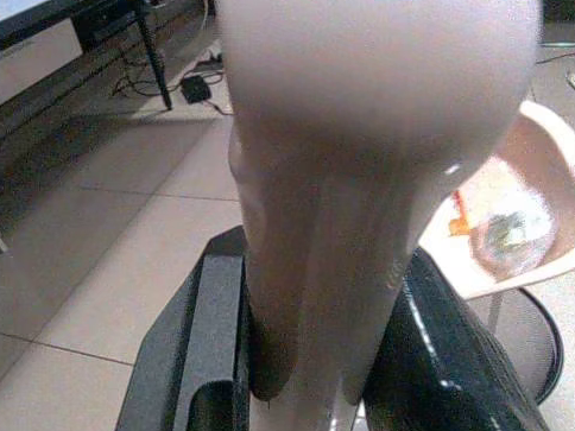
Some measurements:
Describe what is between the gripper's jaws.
A smooth, pale object with a rounded, wider top is between the jaws.
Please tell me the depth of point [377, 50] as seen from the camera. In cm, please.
5.3
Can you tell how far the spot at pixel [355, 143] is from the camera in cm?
5.4
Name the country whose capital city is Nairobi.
Nairobi is the capital of Kenya.
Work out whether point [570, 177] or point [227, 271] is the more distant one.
point [570, 177]
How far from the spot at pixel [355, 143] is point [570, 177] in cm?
56.8
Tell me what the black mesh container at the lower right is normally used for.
A mesh container like that is normally used for holding waste or other small items.
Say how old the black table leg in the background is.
I can't tell how old the table leg is from a photo.
